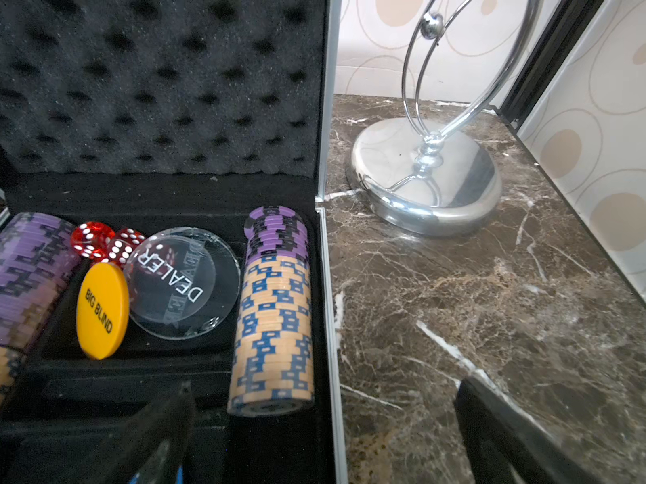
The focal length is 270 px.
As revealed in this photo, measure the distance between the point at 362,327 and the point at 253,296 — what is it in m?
0.078

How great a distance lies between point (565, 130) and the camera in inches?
13.90

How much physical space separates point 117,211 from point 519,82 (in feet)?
1.673

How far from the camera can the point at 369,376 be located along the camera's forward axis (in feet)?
0.533

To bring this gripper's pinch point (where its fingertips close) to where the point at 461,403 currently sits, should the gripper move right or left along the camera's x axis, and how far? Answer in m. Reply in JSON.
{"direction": "right", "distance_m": 0.046}

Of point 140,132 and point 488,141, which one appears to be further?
point 488,141

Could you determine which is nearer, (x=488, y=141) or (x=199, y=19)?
(x=199, y=19)

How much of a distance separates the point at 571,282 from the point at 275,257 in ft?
0.760

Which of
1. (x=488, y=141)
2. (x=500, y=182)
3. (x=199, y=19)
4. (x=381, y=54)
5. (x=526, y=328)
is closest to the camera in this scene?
(x=199, y=19)

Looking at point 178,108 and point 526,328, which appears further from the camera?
point 526,328

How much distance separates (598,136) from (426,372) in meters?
0.349

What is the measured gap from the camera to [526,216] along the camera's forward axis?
9.98 inches

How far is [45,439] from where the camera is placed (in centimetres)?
12.8

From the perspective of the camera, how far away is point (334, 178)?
0.867 feet

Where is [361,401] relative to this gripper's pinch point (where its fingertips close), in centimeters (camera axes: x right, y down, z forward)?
(2.1, 3.4, 5.9)

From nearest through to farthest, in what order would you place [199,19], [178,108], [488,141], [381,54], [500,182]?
[199,19]
[178,108]
[500,182]
[488,141]
[381,54]

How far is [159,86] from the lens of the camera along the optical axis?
0.145 metres

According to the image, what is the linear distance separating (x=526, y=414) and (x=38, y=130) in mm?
323

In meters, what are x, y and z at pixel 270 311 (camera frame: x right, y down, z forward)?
(-0.026, 0.032, 0.134)

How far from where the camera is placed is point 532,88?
0.383m

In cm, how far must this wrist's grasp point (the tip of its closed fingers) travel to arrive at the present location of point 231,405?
4.9

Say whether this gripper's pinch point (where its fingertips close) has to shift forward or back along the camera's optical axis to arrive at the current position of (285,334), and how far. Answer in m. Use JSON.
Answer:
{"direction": "forward", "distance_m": 0.033}

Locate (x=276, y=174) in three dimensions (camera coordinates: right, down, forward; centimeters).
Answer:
(-3.3, -4.5, 19.4)

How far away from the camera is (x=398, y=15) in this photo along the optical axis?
343 mm

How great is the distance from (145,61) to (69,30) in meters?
0.030

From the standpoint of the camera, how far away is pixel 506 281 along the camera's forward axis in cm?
20.9

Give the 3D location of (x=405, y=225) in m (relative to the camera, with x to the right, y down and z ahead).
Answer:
(0.070, -0.013, 0.230)
